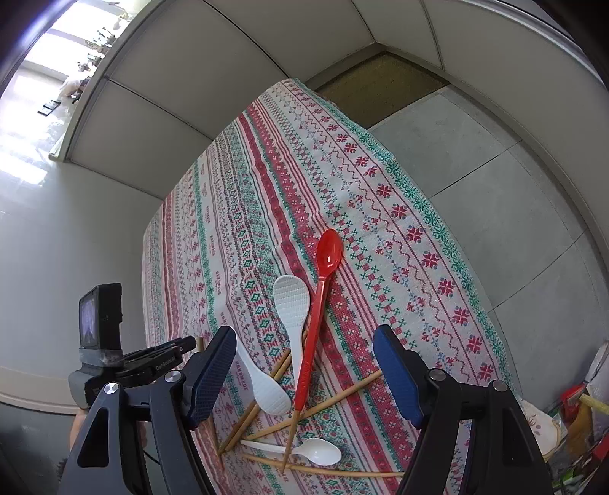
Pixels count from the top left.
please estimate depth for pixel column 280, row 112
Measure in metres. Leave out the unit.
0.357

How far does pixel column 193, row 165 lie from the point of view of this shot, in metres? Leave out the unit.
0.495

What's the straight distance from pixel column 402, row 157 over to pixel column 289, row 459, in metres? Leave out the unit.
0.699

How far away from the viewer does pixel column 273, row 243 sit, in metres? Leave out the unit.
0.297

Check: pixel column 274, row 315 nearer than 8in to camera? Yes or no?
No.

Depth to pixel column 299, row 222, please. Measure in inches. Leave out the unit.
11.1

